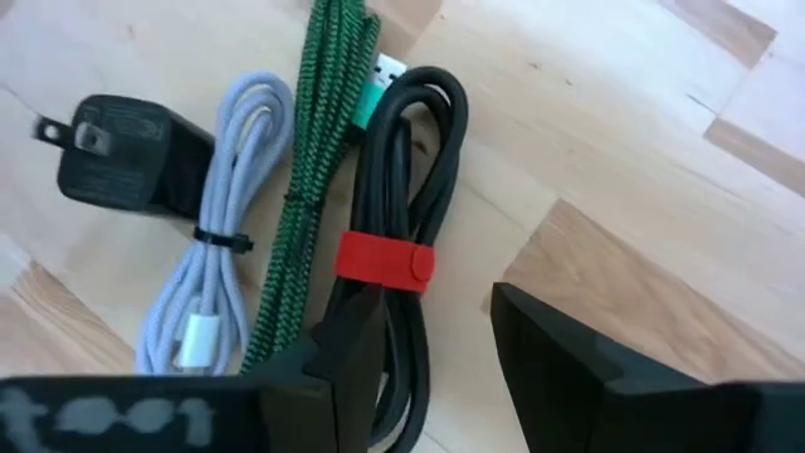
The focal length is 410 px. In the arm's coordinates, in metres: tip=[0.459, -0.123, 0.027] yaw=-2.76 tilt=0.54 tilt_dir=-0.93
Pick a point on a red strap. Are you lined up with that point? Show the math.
Red strap: at (383, 262)
Going straight down, the gripper lands at: (448, 301)
Offset right in the image: about -0.018 m
Offset up in the image: about 0.012 m
Image right, in the arm's axes = (cos(yaw), sin(yaw)) = (cos(-2.76), sin(-2.76)) = (-0.928, -0.372)
Image up, in the arm's axes = (-sin(yaw), cos(yaw)) = (0.372, -0.928)
Move = offset right * image right + offset up * image up = -0.018 * (-0.928, -0.372) + 0.012 * (0.372, -0.928) = (0.021, -0.004) m
New position = tip + move = (0.459, -0.123) + (0.021, -0.004) = (0.480, -0.127) m
Distance to move = sqrt(0.021^2 + (-0.004)^2) = 0.021 m
Lined up (within 0.02 m)? 0.021 >= 0.02, so no
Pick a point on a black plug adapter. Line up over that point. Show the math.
Black plug adapter: at (120, 159)
Going straight down, the gripper lands at: (448, 301)
Offset right in the image: about -0.089 m
Offset up in the image: about 0.040 m
Image right, in the arm's axes = (cos(yaw), sin(yaw)) = (cos(-2.76), sin(-2.76)) = (-0.928, -0.372)
Image up, in the arm's axes = (-sin(yaw), cos(yaw)) = (0.372, -0.928)
Move = offset right * image right + offset up * image up = -0.089 * (-0.928, -0.372) + 0.040 * (0.372, -0.928) = (0.097, -0.004) m
New position = tip + move = (0.459, -0.123) + (0.097, -0.004) = (0.556, -0.127) m
Distance to move = sqrt(0.097^2 + (-0.004)^2) = 0.097 m
Lined up before the move (within 0.02 m)? 0.097 >= 0.02, so no
